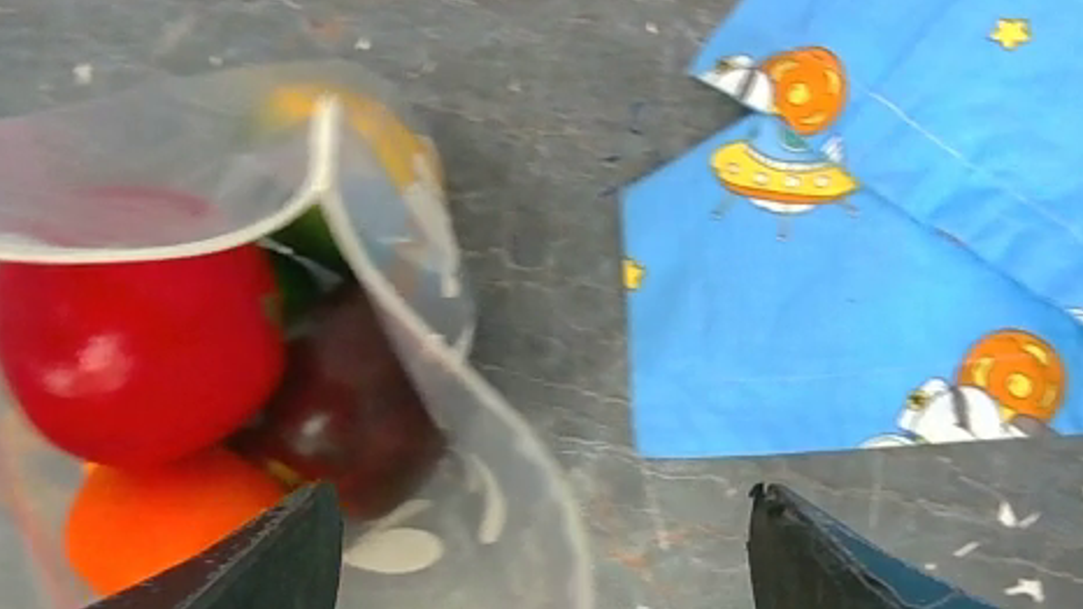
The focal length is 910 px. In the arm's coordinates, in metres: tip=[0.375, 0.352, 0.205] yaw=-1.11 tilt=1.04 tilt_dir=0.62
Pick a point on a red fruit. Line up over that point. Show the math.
Red fruit: pixel (131, 361)
Spot straight below the gripper: (675, 505)
Offset right in the image: about -0.123 m
Offset up in the image: about 0.035 m
Image right, in the arm's axes = (cos(yaw), sin(yaw)) = (cos(-1.11), sin(-1.11)) = (0.445, -0.896)
Image up, in the arm's axes = (-sin(yaw), cos(yaw)) = (0.896, 0.445)
Move = offset right * image right + offset up * image up = -0.123 * (0.445, -0.896) + 0.035 * (0.896, 0.445) = (-0.023, 0.126) m
Target = tip + move = (0.375, 0.352) + (-0.023, 0.126) = (0.352, 0.478) m
Length of the move = sqrt((-0.023)^2 + 0.126^2) = 0.128 m
Already lined up (within 0.02 m)? 0.128 >= 0.02, so no
